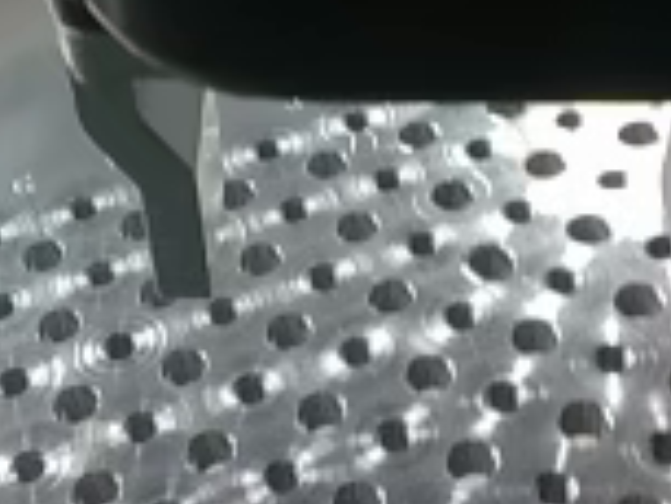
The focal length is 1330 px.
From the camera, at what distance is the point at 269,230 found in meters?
0.264

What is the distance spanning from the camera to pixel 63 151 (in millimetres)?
289

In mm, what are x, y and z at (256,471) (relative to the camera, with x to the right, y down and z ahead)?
(-13, 37, 226)

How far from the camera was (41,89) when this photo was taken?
0.305 m

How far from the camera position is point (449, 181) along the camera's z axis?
0.266 m

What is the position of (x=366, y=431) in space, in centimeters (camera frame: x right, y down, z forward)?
(0.5, 3.1, 22.8)

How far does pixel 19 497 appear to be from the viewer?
0.750ft

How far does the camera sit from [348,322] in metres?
0.245

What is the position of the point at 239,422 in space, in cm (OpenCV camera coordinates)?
(-1.7, 3.0, 23.3)

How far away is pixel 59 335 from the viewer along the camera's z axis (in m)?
0.253

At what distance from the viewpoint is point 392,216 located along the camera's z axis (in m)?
0.262

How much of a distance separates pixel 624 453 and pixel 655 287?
0.120ft

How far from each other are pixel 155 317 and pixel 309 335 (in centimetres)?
3.0

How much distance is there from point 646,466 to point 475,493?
0.091 feet

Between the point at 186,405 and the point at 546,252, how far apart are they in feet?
0.237

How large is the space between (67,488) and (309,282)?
5.8 cm

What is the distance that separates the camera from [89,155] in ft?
0.942
